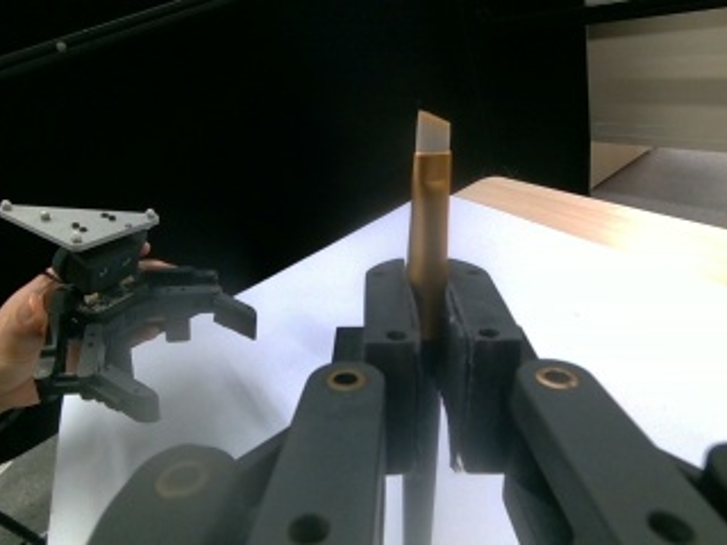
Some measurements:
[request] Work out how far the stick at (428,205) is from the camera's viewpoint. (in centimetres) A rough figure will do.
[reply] 9cm
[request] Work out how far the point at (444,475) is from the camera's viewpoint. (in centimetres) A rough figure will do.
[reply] 30cm
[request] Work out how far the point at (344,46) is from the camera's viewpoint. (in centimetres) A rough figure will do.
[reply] 126cm
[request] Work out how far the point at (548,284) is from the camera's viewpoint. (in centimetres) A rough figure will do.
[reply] 42cm
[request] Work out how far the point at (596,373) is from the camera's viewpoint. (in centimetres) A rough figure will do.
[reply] 32cm
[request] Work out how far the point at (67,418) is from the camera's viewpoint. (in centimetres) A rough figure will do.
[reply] 49cm
